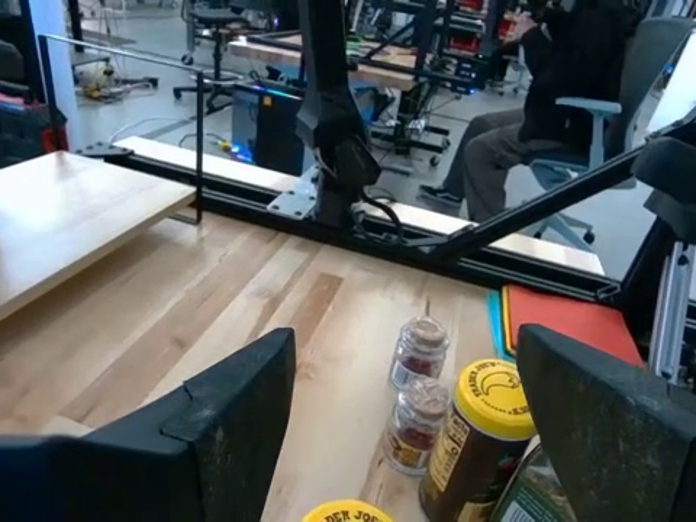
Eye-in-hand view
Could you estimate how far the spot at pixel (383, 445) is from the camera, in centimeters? 34.3 centimeters
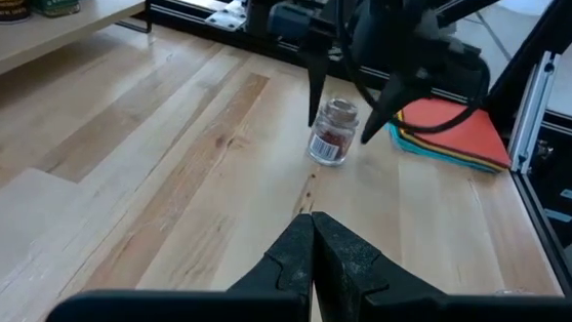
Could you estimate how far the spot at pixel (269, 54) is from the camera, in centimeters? 50.6 centimeters
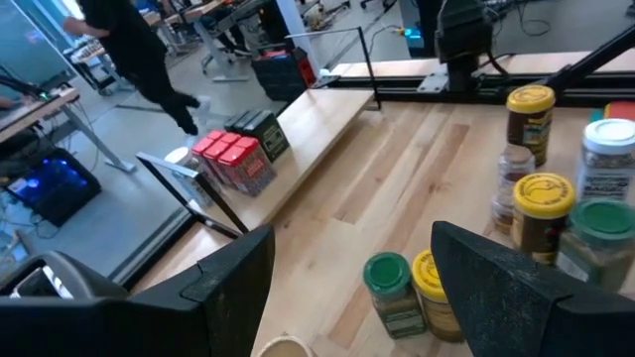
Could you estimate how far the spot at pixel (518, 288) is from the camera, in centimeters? 6.4 centimeters
